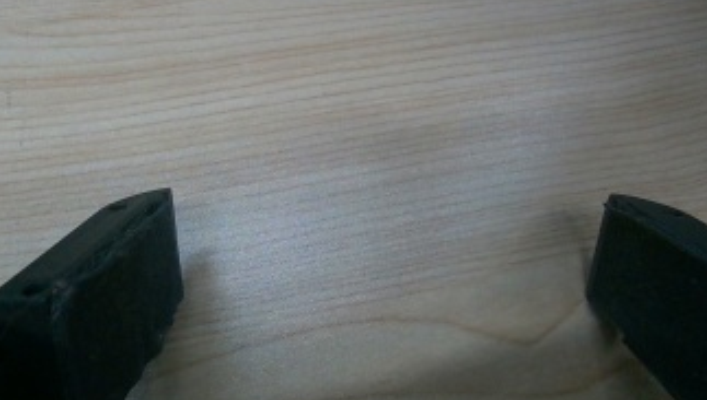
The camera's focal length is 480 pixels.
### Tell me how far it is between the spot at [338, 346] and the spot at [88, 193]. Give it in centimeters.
about 8.1 cm

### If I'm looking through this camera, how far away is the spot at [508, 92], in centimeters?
about 15.5 cm

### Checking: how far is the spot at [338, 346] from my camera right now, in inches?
about 4.8 in

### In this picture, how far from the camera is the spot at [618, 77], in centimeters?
about 16.1 cm

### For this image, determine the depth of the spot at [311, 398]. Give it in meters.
about 0.118 m

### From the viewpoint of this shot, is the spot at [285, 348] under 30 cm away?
yes

